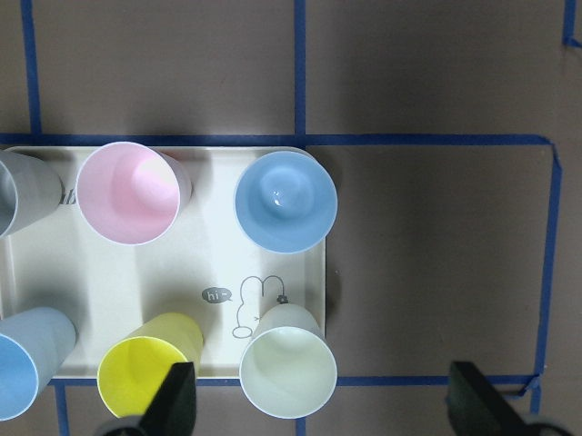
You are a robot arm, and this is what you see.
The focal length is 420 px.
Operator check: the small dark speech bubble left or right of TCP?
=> Left.
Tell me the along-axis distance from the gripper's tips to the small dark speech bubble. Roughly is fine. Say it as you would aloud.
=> Two hundred forty-two millimetres.
